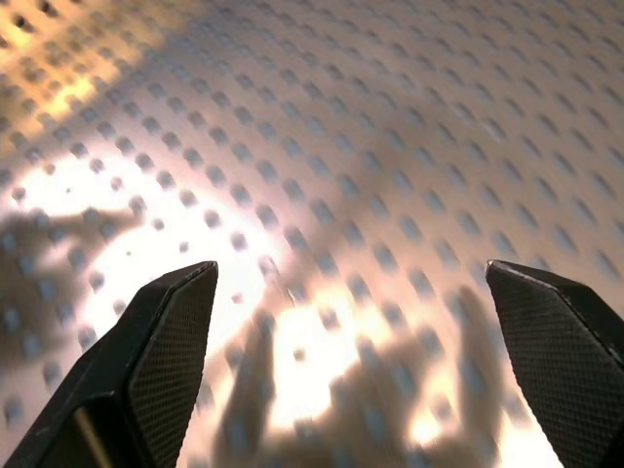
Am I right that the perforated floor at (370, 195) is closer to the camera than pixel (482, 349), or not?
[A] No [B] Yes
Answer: [A]
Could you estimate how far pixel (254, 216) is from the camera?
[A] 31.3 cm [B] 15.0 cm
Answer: [B]
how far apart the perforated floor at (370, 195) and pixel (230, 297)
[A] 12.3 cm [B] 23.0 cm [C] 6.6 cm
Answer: [C]
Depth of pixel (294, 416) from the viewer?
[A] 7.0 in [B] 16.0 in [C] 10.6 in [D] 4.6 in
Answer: [D]
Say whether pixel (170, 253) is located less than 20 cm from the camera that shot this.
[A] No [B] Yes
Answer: [B]
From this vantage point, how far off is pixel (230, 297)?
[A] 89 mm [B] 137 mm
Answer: [B]
